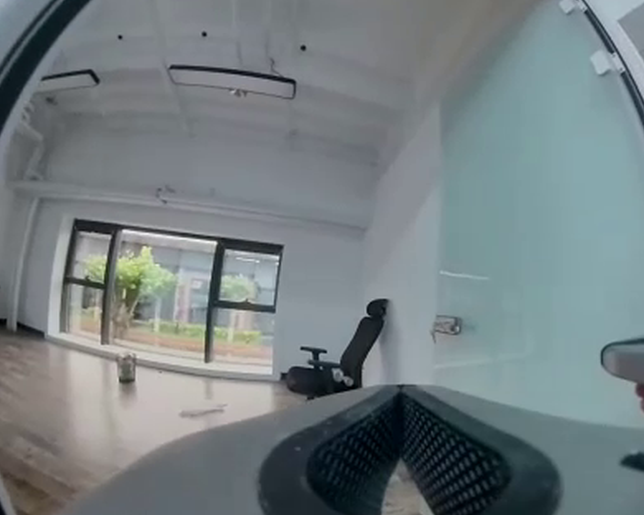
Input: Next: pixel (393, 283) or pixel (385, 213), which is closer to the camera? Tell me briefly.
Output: Looks like pixel (393, 283).
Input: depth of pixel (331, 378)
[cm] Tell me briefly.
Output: It's roughly 184 cm from the lens.
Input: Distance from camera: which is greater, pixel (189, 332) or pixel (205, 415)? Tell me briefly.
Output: It would be pixel (189, 332).
